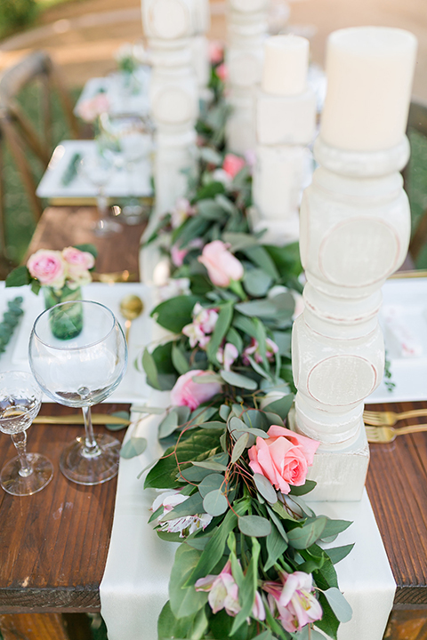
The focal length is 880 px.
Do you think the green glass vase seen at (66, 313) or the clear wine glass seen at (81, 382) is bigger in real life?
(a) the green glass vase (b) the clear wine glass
b
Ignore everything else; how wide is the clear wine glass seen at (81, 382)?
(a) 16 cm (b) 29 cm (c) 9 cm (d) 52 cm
c
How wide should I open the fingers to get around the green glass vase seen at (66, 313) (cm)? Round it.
4 cm
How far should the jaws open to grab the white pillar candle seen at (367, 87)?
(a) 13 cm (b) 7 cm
b
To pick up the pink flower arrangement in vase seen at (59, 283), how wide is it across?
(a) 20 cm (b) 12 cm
b
